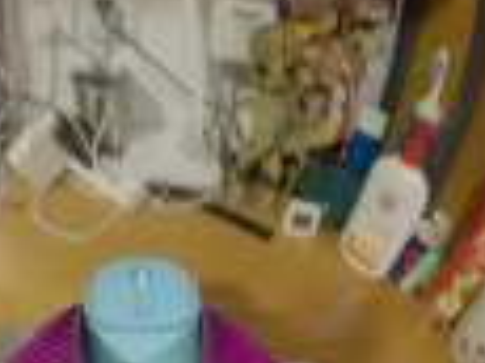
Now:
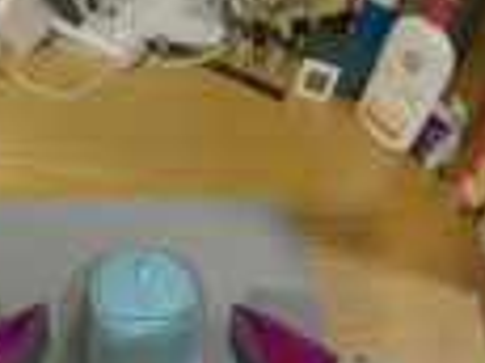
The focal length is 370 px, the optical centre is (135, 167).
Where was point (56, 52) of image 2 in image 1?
[70, 191]
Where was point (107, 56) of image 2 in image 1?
[115, 200]
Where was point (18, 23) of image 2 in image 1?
[36, 162]
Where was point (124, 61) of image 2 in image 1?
[130, 205]
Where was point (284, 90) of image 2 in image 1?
[272, 230]
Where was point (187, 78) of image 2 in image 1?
[186, 221]
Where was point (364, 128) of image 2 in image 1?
[345, 260]
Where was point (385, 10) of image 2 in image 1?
[373, 140]
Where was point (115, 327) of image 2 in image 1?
moved
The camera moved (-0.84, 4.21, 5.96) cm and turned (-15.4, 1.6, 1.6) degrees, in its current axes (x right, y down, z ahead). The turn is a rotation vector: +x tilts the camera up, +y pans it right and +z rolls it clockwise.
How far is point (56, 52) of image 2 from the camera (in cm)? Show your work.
Same point in image 1: (70, 191)
Lens distortion: too large to triangulate
Depth by eye ≈ 43.4 cm
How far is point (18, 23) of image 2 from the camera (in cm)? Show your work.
Same point in image 1: (36, 162)
Lens distortion: too large to triangulate
Depth by eye ≈ 39.2 cm
